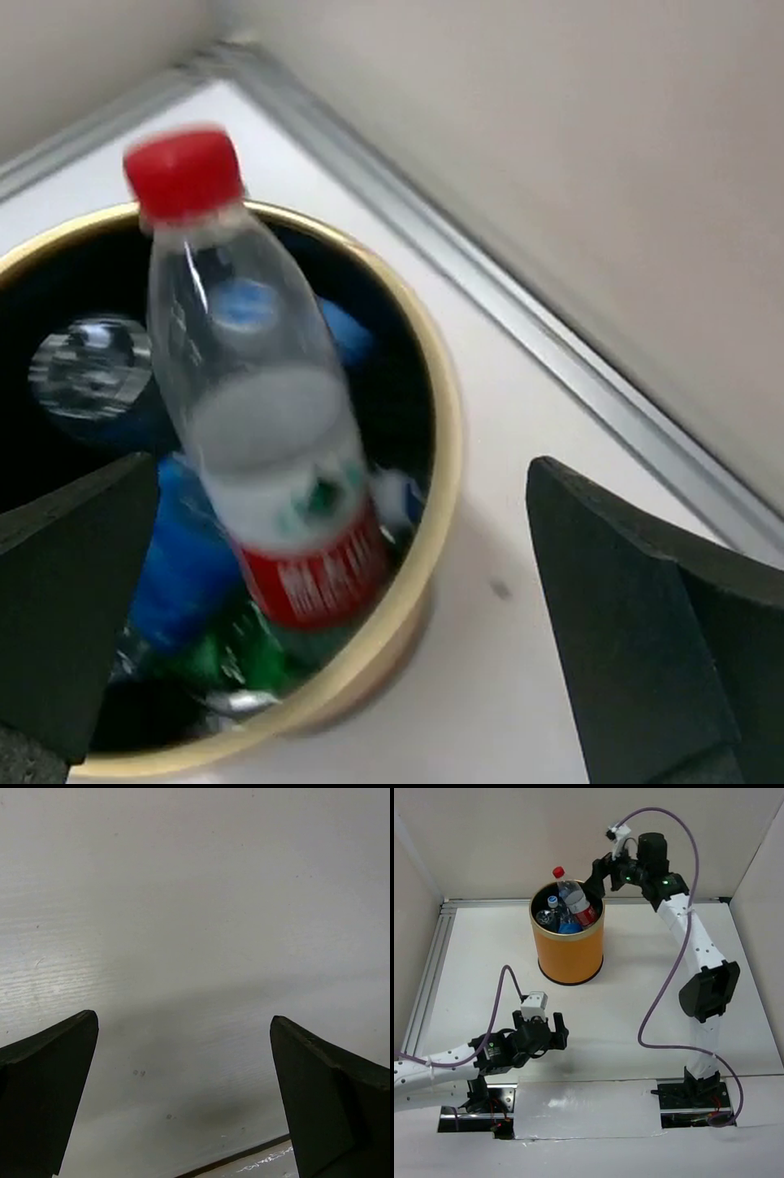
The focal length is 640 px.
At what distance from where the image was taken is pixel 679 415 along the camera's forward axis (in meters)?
0.510

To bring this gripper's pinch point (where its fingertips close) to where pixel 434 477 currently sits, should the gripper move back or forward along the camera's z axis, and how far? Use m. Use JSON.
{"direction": "forward", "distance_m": 0.070}

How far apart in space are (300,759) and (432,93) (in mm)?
498

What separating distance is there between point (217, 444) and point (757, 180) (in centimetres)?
30.4

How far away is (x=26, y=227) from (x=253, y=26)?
328 millimetres

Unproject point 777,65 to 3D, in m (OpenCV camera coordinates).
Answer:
(0.173, -0.146, 0.291)

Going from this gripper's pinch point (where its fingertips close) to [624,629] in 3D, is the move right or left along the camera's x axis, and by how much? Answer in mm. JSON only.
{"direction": "right", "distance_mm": 46}

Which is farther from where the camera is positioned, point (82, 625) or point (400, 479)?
point (400, 479)

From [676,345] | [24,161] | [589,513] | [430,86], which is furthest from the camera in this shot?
[24,161]

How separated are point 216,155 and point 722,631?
0.162 m

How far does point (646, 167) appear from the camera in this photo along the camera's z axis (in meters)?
0.387

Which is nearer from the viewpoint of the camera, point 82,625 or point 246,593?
point 82,625

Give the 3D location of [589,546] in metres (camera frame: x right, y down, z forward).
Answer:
(0.033, 0.026, 0.108)

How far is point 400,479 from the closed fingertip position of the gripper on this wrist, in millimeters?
189

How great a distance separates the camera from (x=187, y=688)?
0.306 metres

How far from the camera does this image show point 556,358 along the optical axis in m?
0.536

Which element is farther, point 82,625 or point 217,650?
point 217,650

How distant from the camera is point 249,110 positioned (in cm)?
66.0

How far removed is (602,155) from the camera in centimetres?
40.9

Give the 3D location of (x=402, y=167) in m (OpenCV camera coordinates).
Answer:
(0.010, -0.218, 0.621)

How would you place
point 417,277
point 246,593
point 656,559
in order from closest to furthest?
point 656,559 → point 246,593 → point 417,277

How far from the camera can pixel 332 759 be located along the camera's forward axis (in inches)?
16.33

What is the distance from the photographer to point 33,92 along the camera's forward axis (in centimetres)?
63.8

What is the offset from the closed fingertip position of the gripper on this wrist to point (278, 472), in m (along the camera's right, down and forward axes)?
(-0.026, 0.009, 0.064)

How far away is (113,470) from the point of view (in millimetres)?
127

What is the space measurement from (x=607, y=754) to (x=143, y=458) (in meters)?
0.106

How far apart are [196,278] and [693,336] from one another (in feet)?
1.209
